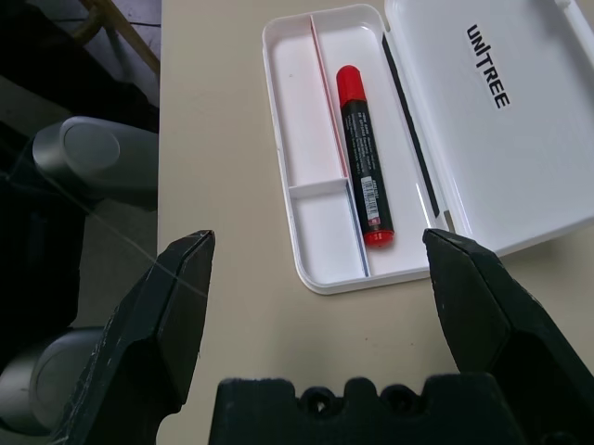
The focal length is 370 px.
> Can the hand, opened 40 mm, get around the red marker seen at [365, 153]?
Yes
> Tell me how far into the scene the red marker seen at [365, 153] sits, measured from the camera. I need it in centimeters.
Around 22.0 cm.
